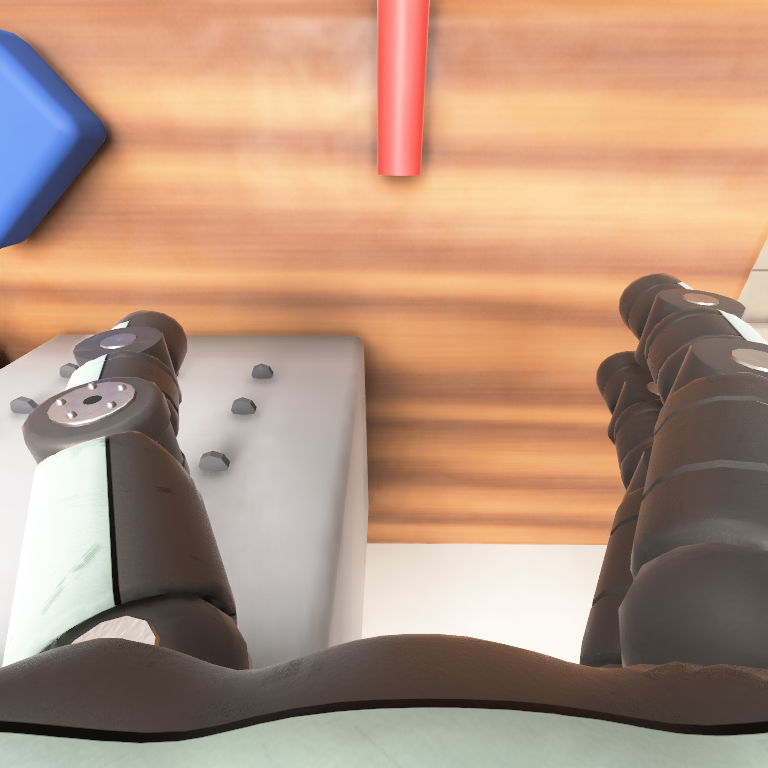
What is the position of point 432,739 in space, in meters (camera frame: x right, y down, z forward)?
(0.003, 0.022, 0.024)

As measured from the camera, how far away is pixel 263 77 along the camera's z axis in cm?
20.9

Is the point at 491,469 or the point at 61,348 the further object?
the point at 491,469

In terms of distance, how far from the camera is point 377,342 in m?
0.287

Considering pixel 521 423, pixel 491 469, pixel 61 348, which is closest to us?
pixel 61 348

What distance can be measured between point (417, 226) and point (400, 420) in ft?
0.485

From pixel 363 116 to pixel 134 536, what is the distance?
0.231m

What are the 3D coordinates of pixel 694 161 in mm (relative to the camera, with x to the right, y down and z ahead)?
(176, -126, 227)

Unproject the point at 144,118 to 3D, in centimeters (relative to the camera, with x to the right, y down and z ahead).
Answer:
(-13.0, -14.4, 21.8)

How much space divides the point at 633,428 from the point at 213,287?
25.1 centimetres

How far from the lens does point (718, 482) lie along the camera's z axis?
0.175ft

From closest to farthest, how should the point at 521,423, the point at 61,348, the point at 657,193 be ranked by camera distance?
the point at 657,193 → the point at 61,348 → the point at 521,423

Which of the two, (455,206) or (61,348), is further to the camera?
(61,348)

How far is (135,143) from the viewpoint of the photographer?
0.224 metres

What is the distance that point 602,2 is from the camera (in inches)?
7.67

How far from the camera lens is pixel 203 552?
65 mm

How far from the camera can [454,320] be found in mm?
278

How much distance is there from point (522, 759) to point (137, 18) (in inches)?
11.67

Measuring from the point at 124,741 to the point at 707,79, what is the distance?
1.040ft

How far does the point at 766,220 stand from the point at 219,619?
34.2cm

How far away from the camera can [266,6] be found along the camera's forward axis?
0.642 ft

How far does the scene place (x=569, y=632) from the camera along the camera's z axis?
46.4cm
